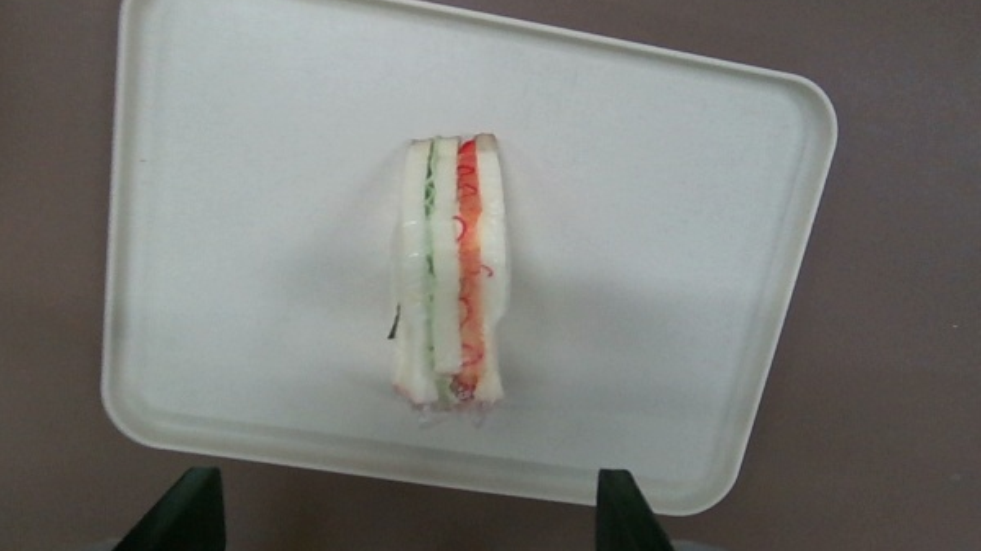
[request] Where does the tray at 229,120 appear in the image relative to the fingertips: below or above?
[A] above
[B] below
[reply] A
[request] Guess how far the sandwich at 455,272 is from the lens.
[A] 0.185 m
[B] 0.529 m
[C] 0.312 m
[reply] C
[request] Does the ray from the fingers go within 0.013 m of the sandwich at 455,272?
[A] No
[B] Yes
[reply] A
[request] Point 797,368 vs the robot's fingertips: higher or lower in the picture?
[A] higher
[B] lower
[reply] A
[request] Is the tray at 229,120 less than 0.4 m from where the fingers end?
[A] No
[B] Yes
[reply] B
